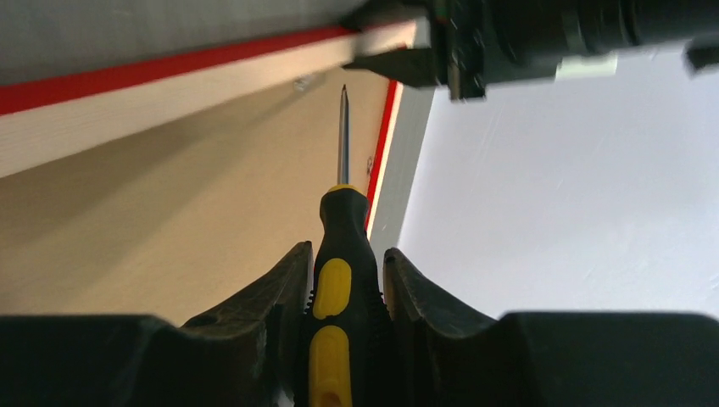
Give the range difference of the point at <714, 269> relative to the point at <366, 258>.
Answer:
My estimate is 0.384 meters.
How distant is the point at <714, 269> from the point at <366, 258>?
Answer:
0.637 meters or so.
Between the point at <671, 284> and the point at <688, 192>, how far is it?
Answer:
Around 0.164 meters.
